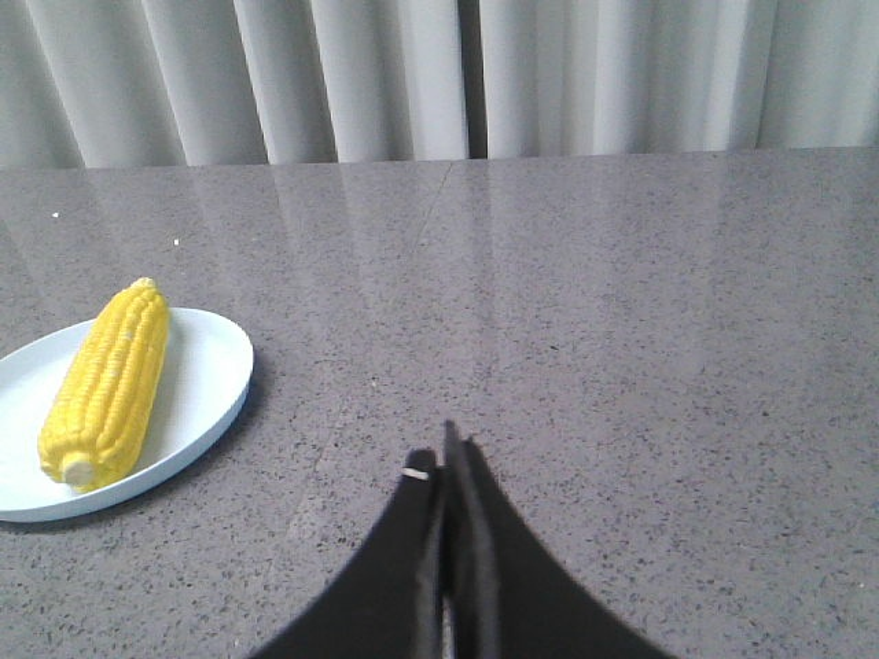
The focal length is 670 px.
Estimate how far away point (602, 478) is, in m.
0.338
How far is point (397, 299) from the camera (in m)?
0.505
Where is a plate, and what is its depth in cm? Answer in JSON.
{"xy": [208, 372], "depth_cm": 44.0}
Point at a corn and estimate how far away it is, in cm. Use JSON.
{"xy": [109, 383], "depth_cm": 37.2}
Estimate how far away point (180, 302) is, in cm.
53.3
